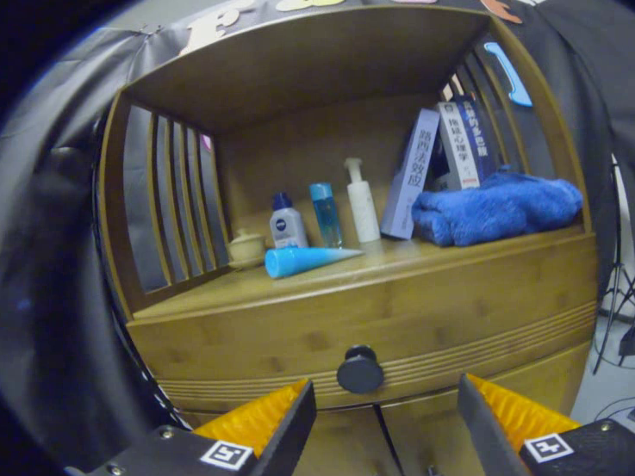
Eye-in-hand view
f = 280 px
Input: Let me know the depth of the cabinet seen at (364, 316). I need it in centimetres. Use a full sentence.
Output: In camera coordinates, the cabinet seen at (364, 316) has a depth of 22.6 cm.
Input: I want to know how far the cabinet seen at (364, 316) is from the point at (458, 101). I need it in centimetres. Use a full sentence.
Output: Measured point to point, the cabinet seen at (364, 316) and the point at (458, 101) are 42.6 cm apart.
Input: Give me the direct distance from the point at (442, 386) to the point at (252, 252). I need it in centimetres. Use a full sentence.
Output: The point at (442, 386) and the point at (252, 252) are 40.8 cm apart.
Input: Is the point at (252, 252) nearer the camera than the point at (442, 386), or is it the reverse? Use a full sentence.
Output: Of the point at (252, 252) and the point at (442, 386), the lower depth value goes to the point at (442, 386).
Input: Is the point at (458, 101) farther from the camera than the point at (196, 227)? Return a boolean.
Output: false
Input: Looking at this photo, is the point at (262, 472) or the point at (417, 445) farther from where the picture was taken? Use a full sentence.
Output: Comparing how far the point at (262, 472) and the point at (417, 445) are from the camera, the farther is the point at (417, 445).
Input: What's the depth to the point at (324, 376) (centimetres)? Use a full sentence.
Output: The distance from the camera to the point at (324, 376) is 23.5 cm.
